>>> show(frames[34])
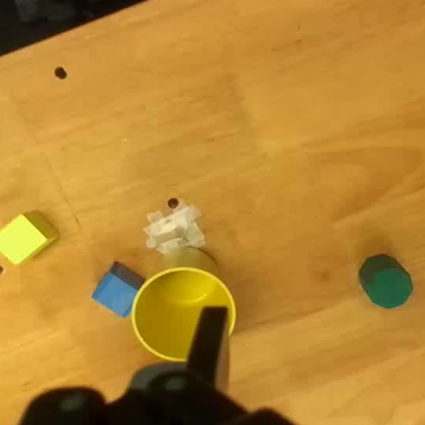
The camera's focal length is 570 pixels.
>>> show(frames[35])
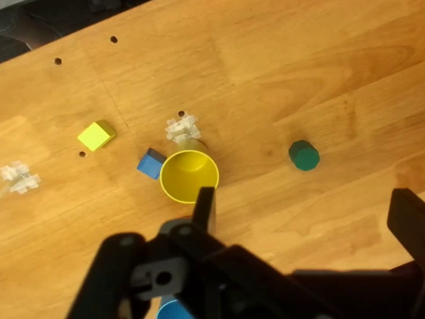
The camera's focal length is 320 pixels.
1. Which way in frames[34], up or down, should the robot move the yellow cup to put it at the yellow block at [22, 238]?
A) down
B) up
B)
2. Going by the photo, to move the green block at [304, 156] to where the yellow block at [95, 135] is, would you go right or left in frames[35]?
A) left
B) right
A)
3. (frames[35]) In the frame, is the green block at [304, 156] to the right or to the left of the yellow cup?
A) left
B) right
B)
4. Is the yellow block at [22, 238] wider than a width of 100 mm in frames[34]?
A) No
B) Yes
A)
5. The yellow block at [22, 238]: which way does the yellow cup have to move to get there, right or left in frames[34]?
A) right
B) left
B)
